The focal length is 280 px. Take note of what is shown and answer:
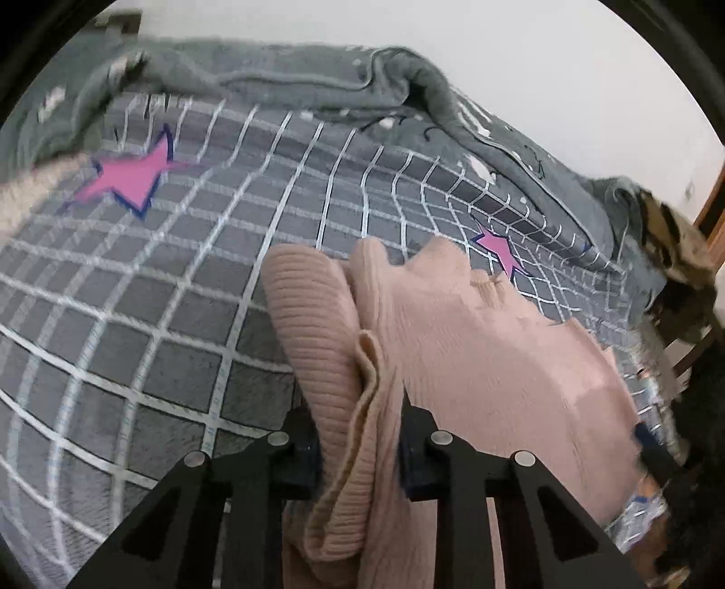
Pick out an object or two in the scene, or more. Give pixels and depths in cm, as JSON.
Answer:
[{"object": "checked bedcover", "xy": [159, 308], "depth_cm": 13.2}]

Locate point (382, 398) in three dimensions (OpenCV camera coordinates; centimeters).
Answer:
(0.8, 3.0, 9.6)

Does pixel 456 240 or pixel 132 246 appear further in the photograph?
pixel 456 240

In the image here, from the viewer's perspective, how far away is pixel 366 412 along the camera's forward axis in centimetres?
9.2

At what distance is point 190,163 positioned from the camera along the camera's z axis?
0.236 metres

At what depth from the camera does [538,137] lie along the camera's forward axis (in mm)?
574

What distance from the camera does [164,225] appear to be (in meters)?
0.171

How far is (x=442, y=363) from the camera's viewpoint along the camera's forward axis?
156 millimetres

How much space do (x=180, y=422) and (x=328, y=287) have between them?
9.3 cm

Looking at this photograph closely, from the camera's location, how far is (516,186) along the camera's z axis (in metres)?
0.385

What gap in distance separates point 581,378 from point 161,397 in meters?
0.336

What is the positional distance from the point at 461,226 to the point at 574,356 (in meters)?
0.213

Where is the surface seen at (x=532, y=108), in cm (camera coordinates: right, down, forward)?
(49.9, -59.2, 51.7)

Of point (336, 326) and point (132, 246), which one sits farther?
point (132, 246)

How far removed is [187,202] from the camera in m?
0.194

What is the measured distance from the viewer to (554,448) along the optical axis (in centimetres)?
14.3

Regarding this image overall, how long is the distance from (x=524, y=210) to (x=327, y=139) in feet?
1.017

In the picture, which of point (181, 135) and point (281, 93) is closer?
point (181, 135)
